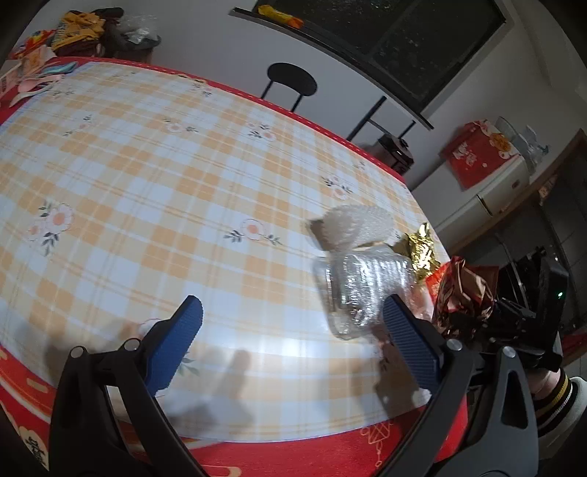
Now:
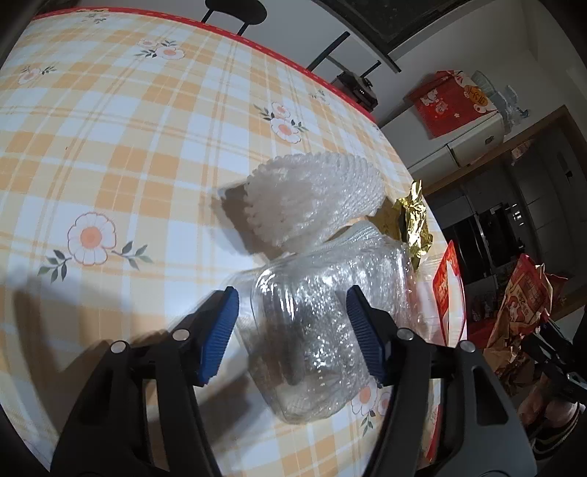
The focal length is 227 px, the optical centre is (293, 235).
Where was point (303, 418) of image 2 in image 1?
[343, 337]
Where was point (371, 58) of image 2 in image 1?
[406, 118]
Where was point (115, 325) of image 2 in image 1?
[263, 265]
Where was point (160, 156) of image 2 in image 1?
[280, 201]
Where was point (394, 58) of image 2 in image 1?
[426, 116]
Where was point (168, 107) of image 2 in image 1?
[278, 175]
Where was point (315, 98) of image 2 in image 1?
[358, 169]
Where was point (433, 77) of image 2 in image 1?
[462, 130]
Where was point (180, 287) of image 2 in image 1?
[293, 256]
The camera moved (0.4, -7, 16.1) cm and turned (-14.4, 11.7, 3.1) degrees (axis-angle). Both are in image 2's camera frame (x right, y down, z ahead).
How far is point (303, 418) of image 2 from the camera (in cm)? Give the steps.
Match in image 1: (343, 337)
Lens distortion: too large to triangulate
Depth ≈ 11.5 cm
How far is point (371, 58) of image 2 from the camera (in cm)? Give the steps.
Match in image 1: (406, 118)
Lens distortion: too large to triangulate
Depth ≈ 105.8 cm
